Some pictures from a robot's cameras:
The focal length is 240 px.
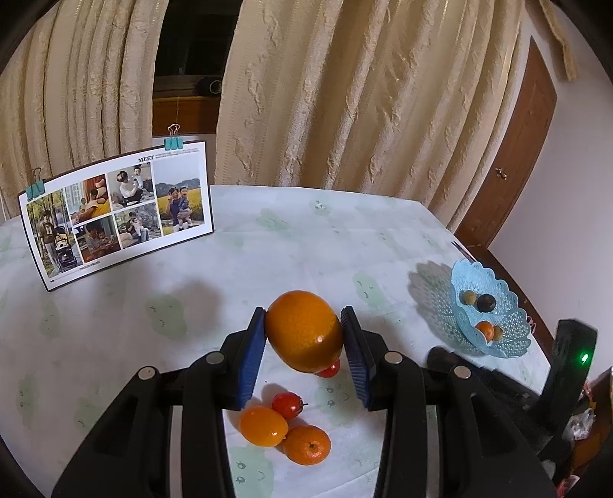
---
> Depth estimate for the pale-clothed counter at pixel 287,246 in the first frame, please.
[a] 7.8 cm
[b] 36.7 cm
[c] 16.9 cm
b
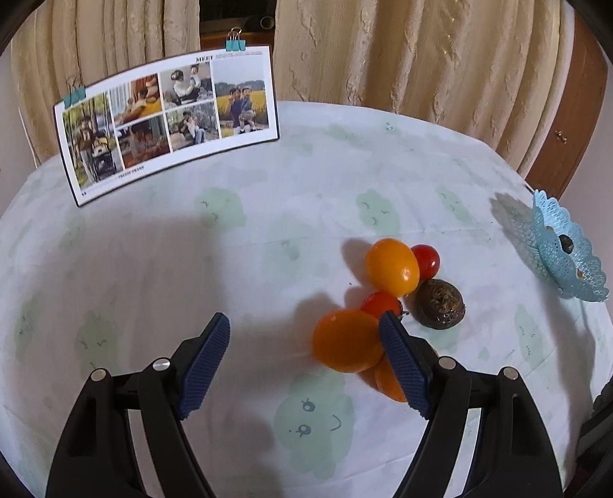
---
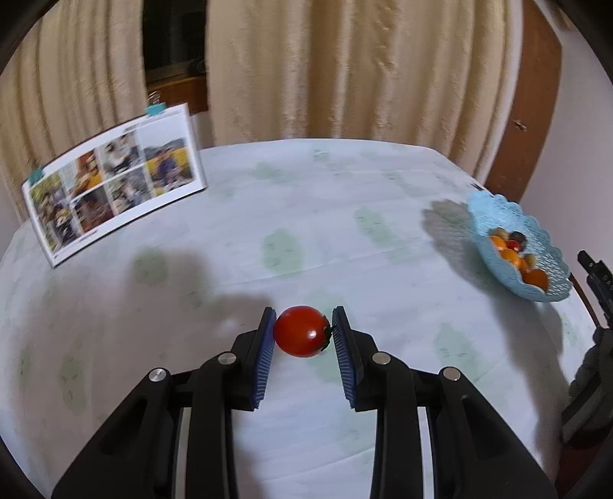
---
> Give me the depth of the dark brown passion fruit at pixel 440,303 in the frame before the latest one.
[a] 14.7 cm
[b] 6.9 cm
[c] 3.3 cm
a
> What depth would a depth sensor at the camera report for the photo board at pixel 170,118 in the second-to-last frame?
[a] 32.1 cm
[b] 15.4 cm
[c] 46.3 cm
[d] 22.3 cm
d
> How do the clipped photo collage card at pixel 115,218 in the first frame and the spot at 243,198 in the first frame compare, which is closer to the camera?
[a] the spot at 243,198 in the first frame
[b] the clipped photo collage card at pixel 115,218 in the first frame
b
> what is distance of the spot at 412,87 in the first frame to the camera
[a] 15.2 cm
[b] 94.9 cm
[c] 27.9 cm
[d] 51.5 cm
d
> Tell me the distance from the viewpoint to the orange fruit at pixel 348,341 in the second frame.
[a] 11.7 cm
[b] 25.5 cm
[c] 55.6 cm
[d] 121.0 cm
a
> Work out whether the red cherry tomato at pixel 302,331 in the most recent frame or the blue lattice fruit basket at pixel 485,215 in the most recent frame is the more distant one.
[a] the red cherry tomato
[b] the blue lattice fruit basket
b
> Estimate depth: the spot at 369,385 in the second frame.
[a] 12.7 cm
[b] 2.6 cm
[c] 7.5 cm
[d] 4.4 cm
a
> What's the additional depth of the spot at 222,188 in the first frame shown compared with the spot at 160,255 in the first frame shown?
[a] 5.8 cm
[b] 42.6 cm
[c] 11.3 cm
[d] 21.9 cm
c
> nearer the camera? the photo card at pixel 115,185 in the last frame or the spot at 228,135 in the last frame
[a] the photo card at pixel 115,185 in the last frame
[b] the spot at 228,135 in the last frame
a
